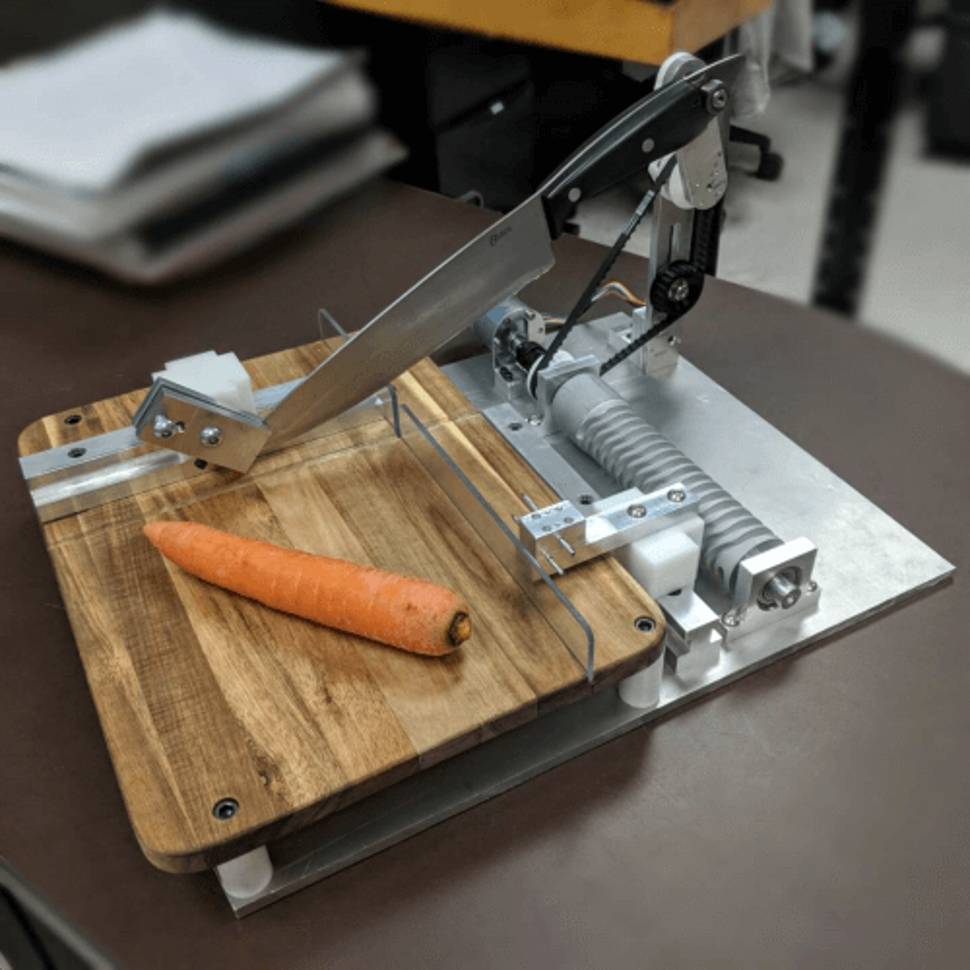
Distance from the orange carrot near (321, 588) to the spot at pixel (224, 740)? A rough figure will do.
9 centimeters
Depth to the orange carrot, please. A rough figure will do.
81 centimeters
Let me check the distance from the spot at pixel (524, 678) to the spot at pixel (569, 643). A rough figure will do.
3 centimeters
